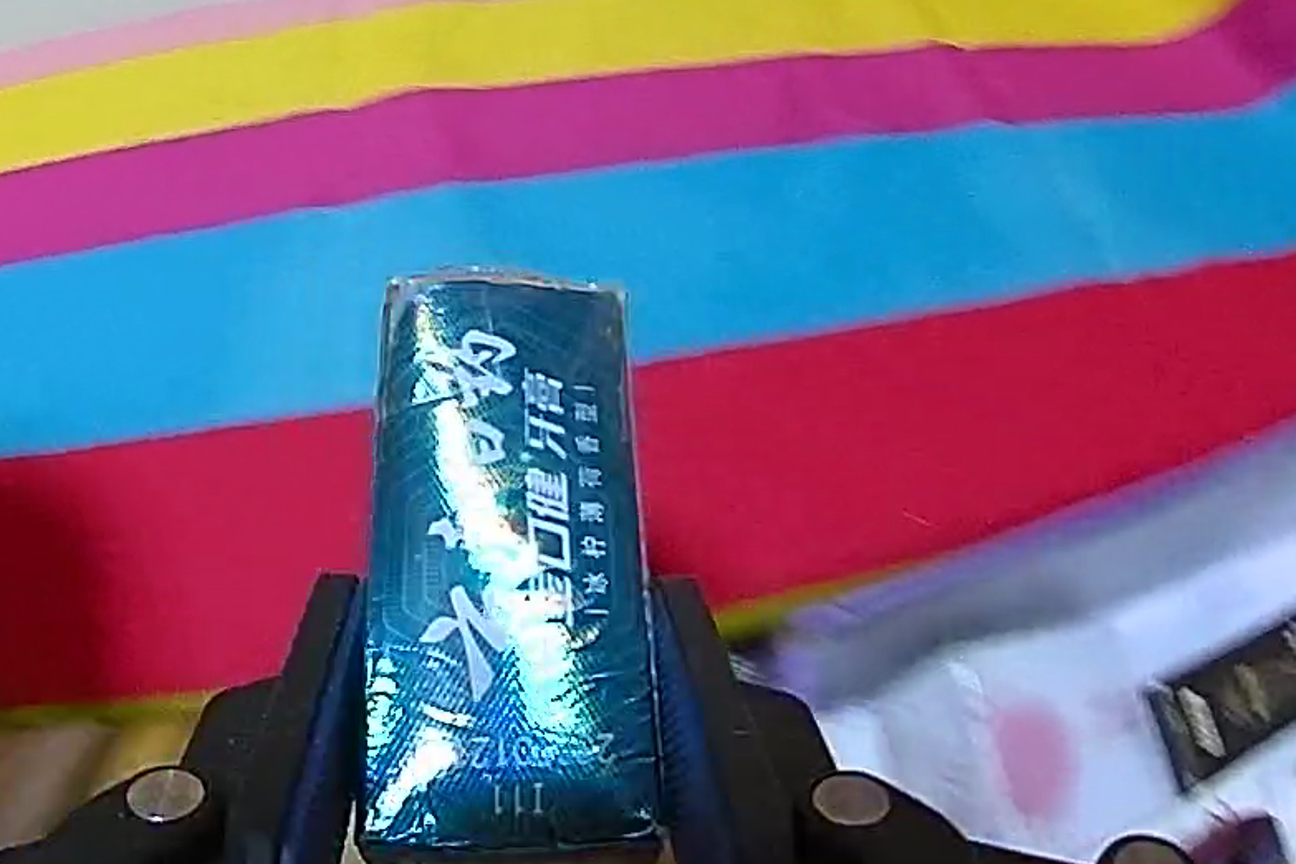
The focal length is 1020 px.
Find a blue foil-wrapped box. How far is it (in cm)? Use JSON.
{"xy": [504, 566], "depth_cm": 10.9}
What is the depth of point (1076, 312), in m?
0.25
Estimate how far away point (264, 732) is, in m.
0.09
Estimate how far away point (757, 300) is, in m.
0.25
